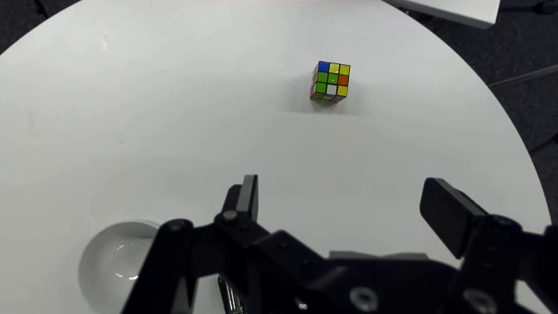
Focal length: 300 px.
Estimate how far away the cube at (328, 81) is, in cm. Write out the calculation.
Real size ~ 5.9 cm
Edges: (312, 79), (348, 84)
Apparent size = sqrt((348 - 312)**2 + (84 - 79)**2) = 36 px
Depth = focal length * real size / apparent size = 300 * 5.9 / 36 = 49.2 cm
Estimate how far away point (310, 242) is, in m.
0.538
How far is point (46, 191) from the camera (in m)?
0.514
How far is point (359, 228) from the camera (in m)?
0.544
